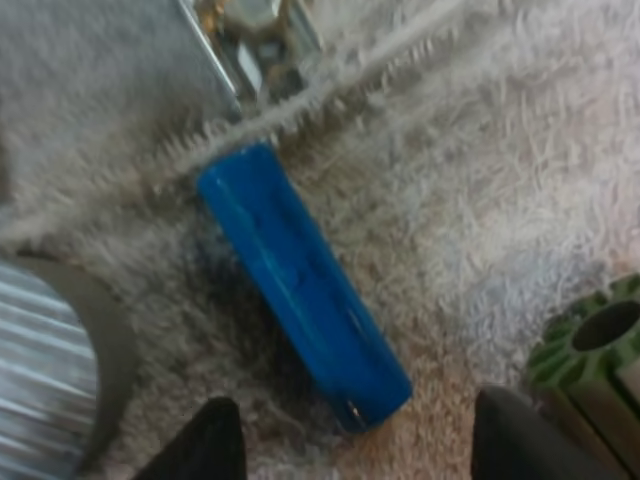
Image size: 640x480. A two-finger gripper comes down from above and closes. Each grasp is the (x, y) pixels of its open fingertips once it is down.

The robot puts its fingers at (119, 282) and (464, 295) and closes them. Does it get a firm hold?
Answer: No

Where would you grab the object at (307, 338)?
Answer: [[221, 328], [377, 235]]

